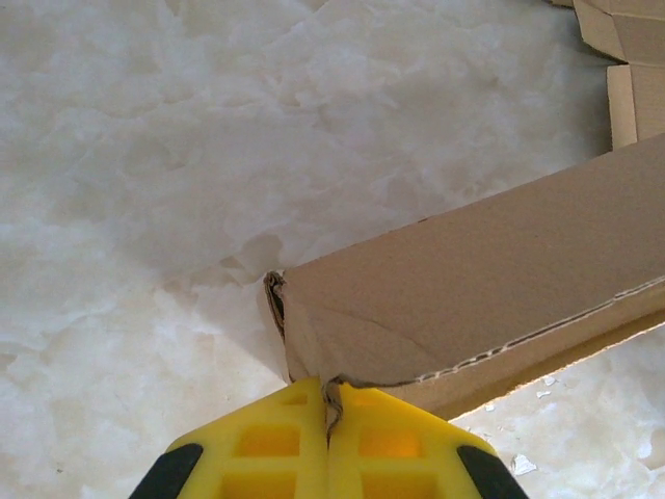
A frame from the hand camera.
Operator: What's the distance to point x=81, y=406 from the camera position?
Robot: About 0.225 m.
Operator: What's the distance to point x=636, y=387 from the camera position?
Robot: About 0.283 m.
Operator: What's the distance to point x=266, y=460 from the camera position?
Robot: About 0.060 m.
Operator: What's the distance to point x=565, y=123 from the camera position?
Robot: About 0.310 m.
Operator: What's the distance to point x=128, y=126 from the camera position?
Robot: About 0.255 m.
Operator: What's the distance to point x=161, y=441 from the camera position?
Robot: About 0.229 m.
